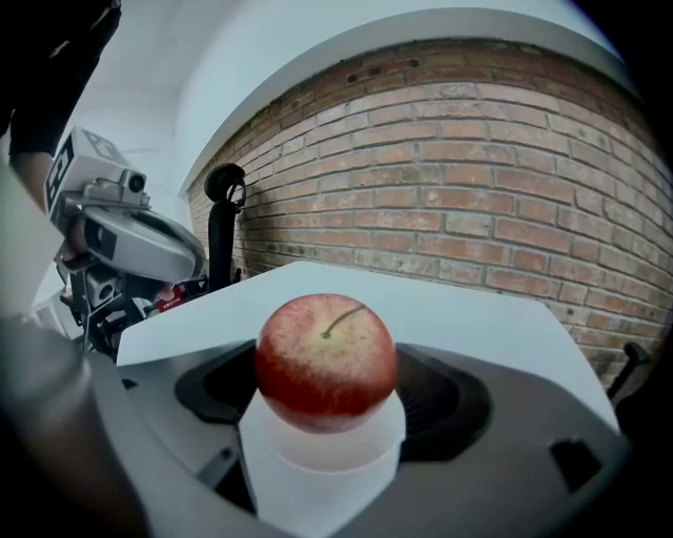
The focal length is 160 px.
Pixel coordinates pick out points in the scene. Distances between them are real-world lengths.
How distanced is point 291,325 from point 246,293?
358 mm

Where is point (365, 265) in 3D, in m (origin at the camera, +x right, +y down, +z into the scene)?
(0.100, -0.010, 0.477)

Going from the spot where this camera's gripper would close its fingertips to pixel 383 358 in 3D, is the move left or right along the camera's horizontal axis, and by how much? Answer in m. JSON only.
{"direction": "right", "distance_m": 0.031}

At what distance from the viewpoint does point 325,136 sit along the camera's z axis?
16.45 inches

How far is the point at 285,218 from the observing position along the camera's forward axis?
615 mm

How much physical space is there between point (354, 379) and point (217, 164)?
1403mm

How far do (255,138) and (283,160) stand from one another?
273 mm

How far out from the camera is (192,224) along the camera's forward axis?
160.3cm

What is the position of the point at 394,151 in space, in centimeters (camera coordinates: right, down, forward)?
(15.9, -29.9, 33.6)

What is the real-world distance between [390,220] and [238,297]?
0.43m

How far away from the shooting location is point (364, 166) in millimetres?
391

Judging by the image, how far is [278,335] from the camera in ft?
0.23

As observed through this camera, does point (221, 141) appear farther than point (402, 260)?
Yes

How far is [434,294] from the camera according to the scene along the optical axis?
0.32m

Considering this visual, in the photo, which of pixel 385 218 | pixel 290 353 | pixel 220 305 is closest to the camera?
pixel 290 353

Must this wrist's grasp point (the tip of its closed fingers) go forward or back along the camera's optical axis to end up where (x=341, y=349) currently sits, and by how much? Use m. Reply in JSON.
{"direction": "back", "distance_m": 0.041}

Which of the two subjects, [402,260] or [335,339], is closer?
[335,339]

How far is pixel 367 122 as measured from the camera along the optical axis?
1.120 ft

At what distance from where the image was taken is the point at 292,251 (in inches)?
25.34

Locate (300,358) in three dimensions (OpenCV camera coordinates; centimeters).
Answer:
(-1.4, 3.9, 6.2)

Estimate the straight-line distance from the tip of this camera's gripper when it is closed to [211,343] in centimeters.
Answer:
22.3

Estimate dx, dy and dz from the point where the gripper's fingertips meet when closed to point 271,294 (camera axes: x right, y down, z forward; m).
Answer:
(-0.139, 0.010, 0.258)

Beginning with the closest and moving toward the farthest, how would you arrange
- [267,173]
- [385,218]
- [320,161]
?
[385,218], [320,161], [267,173]

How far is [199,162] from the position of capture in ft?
2.68

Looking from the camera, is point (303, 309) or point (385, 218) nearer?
point (303, 309)

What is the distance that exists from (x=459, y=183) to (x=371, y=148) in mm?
239

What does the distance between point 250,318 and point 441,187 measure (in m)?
0.50
